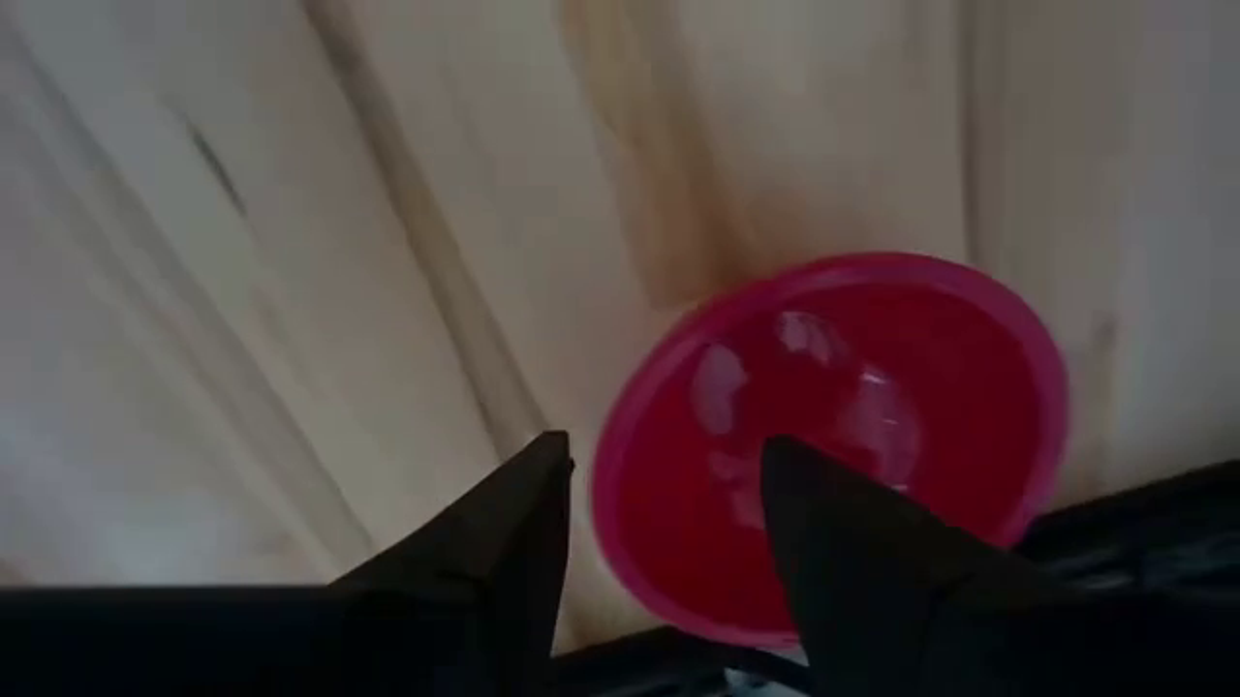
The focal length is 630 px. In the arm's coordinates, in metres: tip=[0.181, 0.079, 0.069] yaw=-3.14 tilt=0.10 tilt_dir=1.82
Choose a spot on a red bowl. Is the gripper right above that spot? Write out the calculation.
Red bowl: pixel (954, 386)
Where the gripper would land: (654, 299)
Gap right in the image ≈ 0.078 m
Gap up in the image ≈ -0.014 m
Image right, in the arm's axes = (cos(yaw), sin(yaw)) = (cos(-3.14), sin(-3.14)) = (-1.000, -0.002)
Image up, in the arm's axes = (-sin(yaw), cos(yaw)) = (0.002, -1.000)
Move = gap right * image right + gap up * image up = 0.078 * (-1.000, -0.002) + (-0.014) * (0.002, -1.000) = (-0.078, 0.014) m
Target = tip + move = (0.181, 0.079) + (-0.078, 0.014) = (0.103, 0.093) m
Length of the move = sqrt((-0.078)^2 + 0.014^2) = 0.079 m
Lined up (within 0.02 m)? 0.079 >= 0.02, so no
